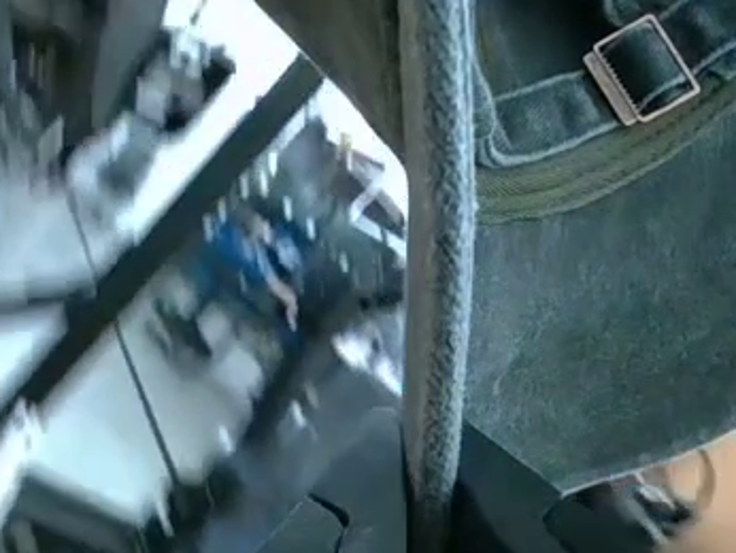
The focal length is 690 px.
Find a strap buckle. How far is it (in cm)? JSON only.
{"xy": [624, 105], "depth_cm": 15.0}
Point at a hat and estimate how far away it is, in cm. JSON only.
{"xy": [686, 43], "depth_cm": 15.0}
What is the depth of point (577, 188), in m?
0.16
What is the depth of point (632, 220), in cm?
16.5
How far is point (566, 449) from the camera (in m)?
0.17
